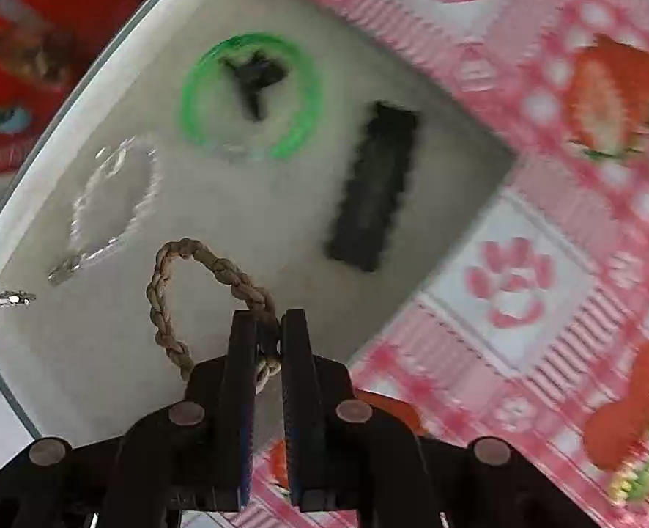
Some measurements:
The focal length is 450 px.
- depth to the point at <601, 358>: 20.4 centimeters
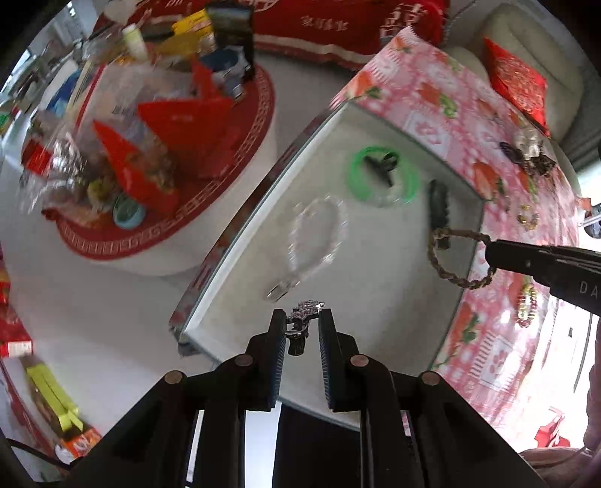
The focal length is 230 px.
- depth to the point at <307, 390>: 19.1 centimeters
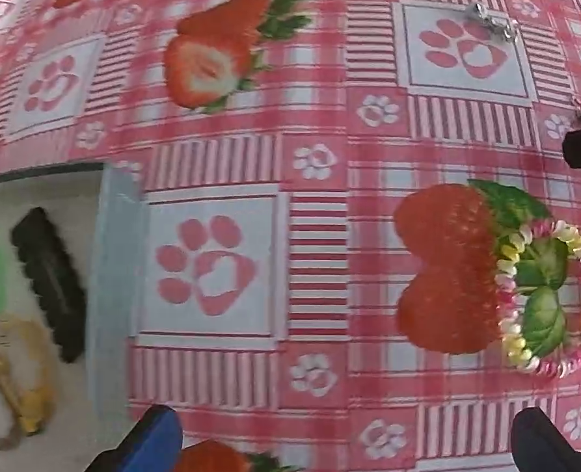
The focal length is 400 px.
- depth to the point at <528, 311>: 15.3 centimeters
